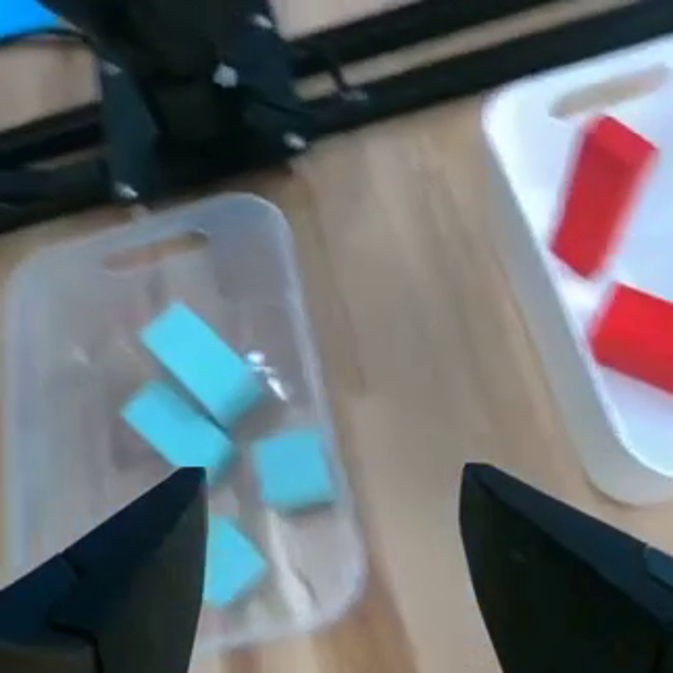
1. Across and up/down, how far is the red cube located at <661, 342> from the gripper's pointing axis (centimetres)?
16.4 centimetres right / 3.7 centimetres down.
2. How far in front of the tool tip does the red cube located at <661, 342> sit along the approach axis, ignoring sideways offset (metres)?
0.196 metres.
